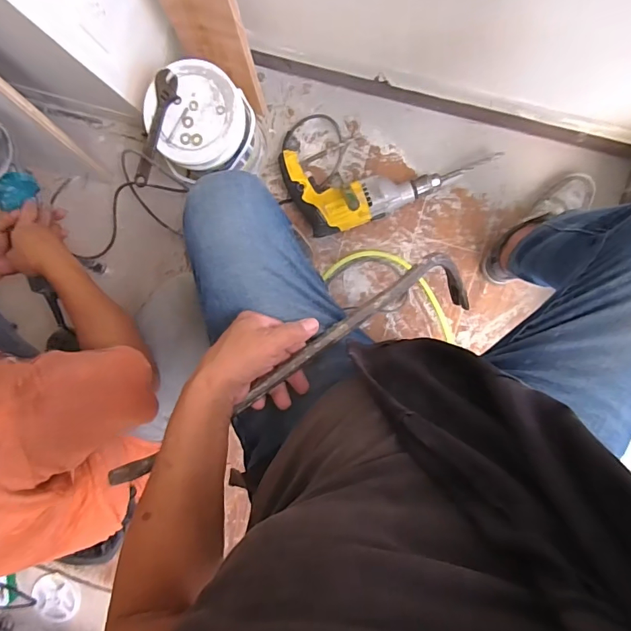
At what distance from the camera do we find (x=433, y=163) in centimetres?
97.7

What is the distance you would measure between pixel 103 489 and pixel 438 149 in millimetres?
899

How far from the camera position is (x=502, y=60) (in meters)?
0.763

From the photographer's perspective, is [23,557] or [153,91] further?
[153,91]

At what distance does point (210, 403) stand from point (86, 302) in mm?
314

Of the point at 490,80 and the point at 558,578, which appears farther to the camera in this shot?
the point at 490,80

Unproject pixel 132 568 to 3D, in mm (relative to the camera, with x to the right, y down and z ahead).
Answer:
(-157, 218, 361)

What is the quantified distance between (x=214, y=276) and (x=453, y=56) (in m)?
0.604

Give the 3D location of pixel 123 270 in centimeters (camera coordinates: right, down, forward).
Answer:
(-45.2, -10.2, 104.8)

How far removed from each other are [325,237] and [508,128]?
1.383 ft

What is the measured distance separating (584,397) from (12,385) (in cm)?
56.7

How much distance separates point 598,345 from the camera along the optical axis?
463mm

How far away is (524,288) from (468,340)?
0.540 ft

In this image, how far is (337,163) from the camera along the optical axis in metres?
0.963

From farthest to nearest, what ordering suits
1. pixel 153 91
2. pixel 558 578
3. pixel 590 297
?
pixel 153 91 → pixel 590 297 → pixel 558 578

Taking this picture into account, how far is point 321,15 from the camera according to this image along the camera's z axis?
30.76 inches

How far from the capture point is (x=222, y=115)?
0.786m

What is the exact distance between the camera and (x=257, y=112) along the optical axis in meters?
0.936

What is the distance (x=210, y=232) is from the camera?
0.500 m

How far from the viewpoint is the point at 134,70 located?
0.829 m

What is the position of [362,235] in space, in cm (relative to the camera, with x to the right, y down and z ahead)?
(10.0, -16.8, 95.4)

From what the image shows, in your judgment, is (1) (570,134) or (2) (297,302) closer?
(2) (297,302)

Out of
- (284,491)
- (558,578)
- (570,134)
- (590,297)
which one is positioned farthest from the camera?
(570,134)
